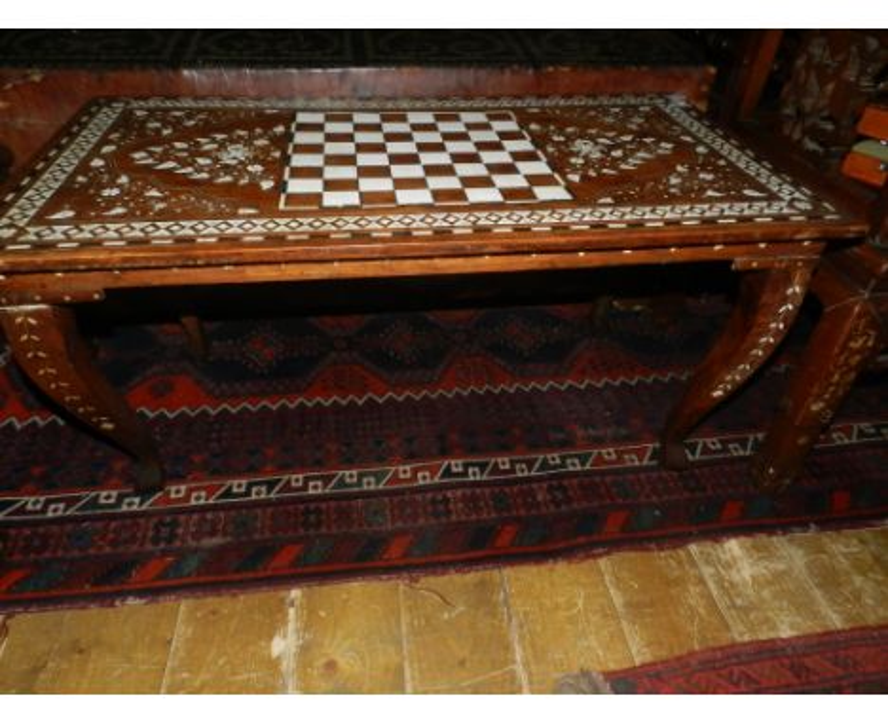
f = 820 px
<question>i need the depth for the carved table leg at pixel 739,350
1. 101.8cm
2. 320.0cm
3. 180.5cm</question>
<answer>1. 101.8cm</answer>
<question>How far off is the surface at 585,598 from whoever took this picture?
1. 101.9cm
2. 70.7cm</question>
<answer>1. 101.9cm</answer>
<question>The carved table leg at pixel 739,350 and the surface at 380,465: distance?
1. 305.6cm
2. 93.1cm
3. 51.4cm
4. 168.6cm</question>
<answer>3. 51.4cm</answer>
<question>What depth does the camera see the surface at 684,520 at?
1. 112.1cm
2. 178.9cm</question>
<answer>1. 112.1cm</answer>
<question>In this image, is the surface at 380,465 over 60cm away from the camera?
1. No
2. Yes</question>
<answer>2. Yes</answer>
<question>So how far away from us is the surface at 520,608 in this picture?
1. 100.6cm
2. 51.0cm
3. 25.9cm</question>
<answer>1. 100.6cm</answer>
